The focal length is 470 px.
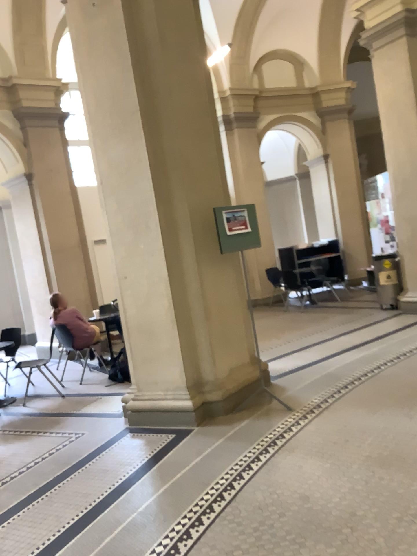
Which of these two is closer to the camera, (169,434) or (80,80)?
(169,434)

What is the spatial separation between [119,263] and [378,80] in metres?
2.81

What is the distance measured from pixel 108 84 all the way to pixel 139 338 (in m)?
2.22

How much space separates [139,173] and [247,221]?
3.42ft

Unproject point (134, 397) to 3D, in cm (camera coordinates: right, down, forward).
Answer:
(-67, 109, 420)

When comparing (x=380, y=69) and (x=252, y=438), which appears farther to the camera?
(x=252, y=438)

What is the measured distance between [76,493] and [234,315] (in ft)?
6.66

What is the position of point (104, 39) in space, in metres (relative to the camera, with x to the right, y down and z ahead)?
(-0.89, -2.01, 3.95)

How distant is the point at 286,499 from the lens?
265 centimetres

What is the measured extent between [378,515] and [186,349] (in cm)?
217

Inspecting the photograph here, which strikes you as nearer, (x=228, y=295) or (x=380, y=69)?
(x=380, y=69)

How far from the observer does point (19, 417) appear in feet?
15.8

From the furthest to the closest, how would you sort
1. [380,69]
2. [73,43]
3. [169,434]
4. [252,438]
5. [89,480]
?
[73,43] > [169,434] > [252,438] > [89,480] > [380,69]

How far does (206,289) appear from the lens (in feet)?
14.0

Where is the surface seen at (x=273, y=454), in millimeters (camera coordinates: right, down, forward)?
(443, 1222, 3215)

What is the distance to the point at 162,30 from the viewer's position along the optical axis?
4070 mm

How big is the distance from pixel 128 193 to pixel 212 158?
931 millimetres

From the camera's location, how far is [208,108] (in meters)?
4.45

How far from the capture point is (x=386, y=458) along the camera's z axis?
2.92m

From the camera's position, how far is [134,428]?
4105 mm

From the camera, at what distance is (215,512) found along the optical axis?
2627 millimetres

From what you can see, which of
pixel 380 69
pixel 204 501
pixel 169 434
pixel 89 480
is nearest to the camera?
pixel 380 69

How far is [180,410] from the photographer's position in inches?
159
